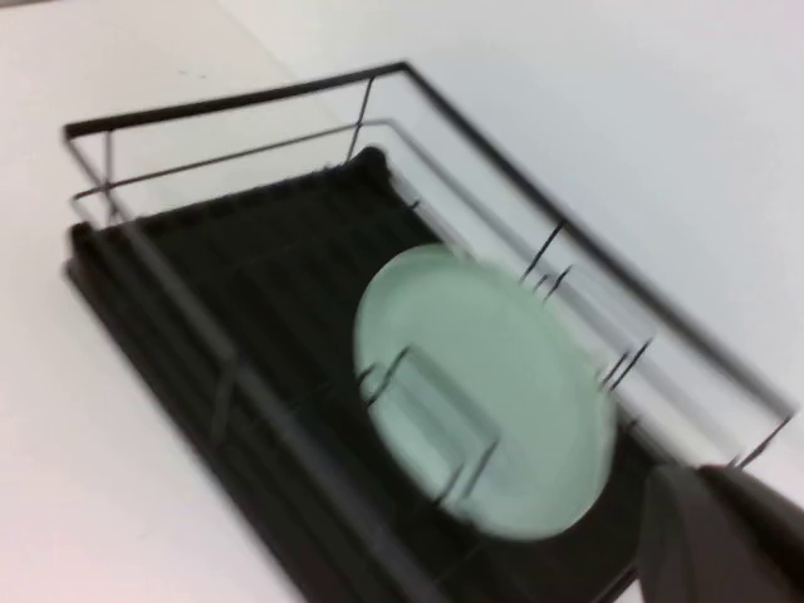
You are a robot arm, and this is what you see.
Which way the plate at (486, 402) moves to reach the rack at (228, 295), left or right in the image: left.
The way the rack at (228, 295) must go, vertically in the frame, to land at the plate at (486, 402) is down.
